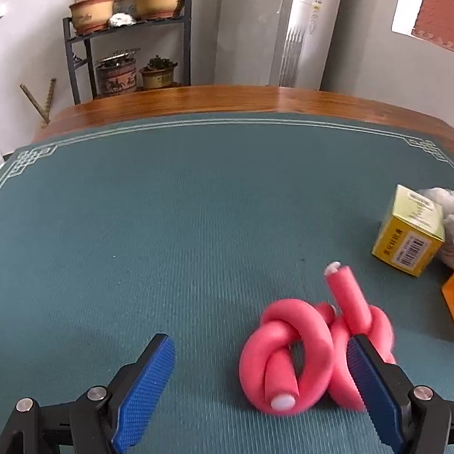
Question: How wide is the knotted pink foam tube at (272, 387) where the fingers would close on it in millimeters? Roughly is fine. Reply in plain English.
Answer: The knotted pink foam tube at (272, 387): about 45 millimetres.

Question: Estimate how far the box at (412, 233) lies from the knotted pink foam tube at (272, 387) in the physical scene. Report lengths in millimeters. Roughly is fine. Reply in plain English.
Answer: Just about 142 millimetres.

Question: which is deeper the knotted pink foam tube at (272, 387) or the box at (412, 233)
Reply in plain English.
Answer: Looks like the box.

